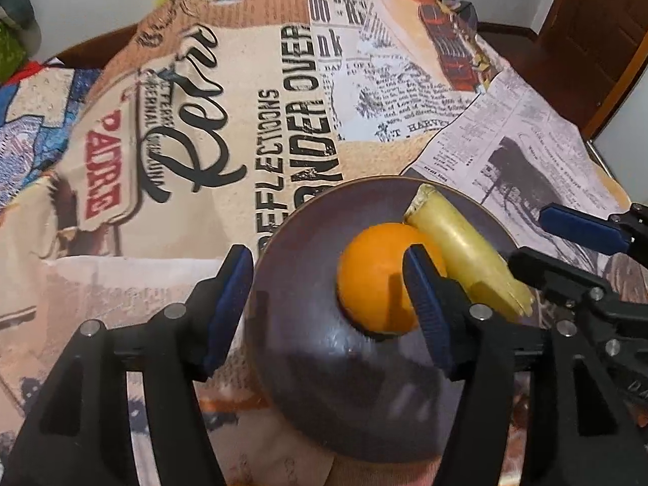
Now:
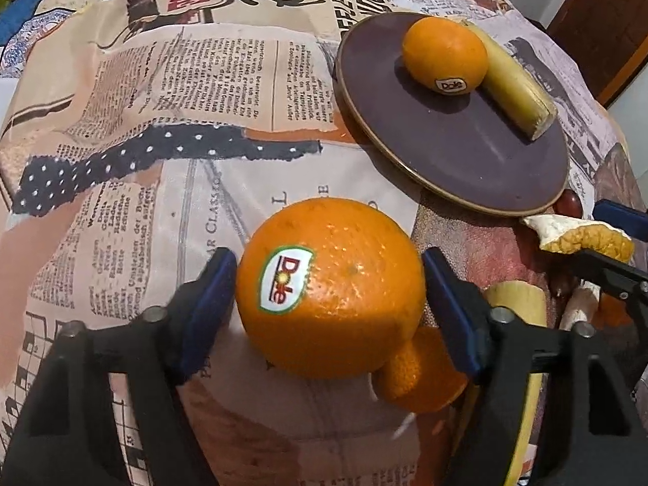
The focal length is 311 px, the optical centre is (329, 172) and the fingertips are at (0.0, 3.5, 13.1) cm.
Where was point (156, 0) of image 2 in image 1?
[77, 192]
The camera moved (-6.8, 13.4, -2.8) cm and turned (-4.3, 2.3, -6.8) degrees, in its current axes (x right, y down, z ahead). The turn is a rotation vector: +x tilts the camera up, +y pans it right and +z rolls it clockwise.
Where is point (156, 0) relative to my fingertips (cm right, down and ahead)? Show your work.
Match in image 1: (77, 192)
Lens distortion: too large to triangulate
Depth ≈ 22.0 cm
Right of the camera ≈ -15.9 cm
Down from the camera ≈ -15.8 cm
From the fingertips = (right, down, depth) − fingertips = (-15.9, -15.8, 22.0) − (0.0, 3.5, 13.1) = (-15.9, -19.3, 8.9) cm
Would the fingertips close on that exact spot? no
